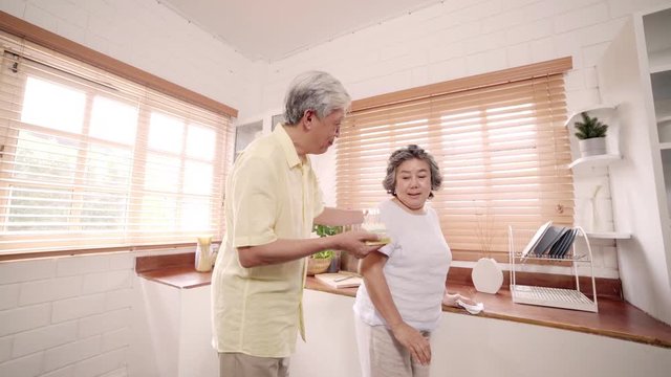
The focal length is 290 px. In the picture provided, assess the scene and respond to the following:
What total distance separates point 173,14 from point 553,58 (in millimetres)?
2834

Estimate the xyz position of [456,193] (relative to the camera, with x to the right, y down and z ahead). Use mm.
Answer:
(836, 33, 1981)

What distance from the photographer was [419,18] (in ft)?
7.43

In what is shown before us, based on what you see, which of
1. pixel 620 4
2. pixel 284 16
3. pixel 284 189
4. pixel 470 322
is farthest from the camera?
pixel 284 16

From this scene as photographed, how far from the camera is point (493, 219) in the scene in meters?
1.86

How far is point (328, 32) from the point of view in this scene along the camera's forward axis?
260 centimetres

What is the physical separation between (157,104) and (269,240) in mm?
2072

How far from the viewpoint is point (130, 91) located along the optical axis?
2.11 metres

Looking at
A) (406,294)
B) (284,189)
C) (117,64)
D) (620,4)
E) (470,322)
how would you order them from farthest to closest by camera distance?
(117,64), (620,4), (470,322), (406,294), (284,189)

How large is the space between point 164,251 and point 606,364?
268cm

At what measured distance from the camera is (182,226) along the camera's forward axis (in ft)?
8.01

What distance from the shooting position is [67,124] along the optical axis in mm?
1812

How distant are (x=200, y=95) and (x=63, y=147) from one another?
1075 millimetres

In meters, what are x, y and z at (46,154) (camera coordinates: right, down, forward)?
(-1.73, -0.20, 1.72)

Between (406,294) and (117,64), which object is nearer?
(406,294)

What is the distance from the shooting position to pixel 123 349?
1.99 metres

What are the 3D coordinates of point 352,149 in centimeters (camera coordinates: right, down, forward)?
(15, -34, 247)

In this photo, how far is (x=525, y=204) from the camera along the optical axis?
1.78 m

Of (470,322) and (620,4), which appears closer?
(470,322)

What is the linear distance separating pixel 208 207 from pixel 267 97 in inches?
50.9

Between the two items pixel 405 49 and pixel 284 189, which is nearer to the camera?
pixel 284 189

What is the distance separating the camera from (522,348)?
4.11ft

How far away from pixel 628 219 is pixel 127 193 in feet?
9.91
